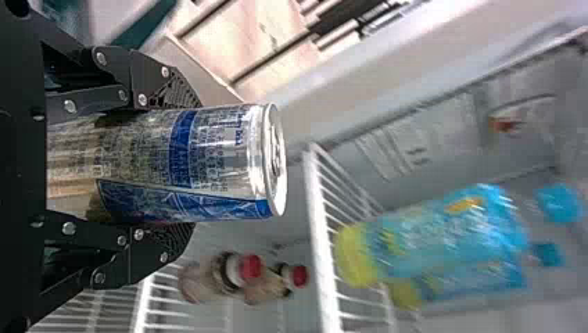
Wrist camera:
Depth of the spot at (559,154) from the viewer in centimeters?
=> ~44.7 cm.
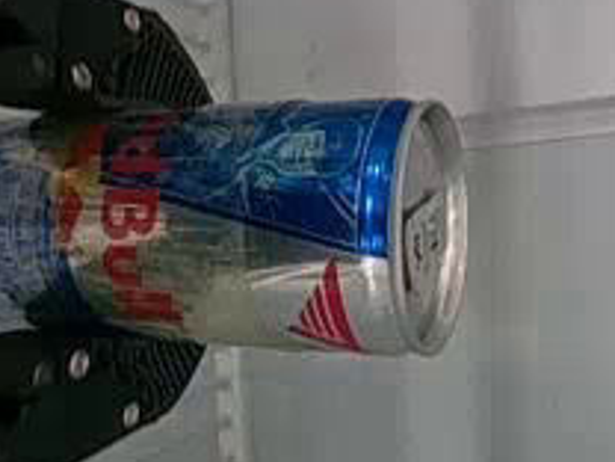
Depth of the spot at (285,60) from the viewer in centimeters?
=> ~30.4 cm.
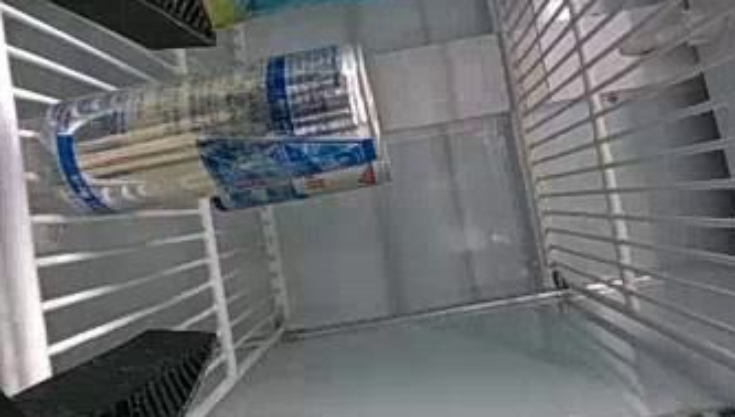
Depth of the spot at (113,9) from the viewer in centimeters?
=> ~14.6 cm.
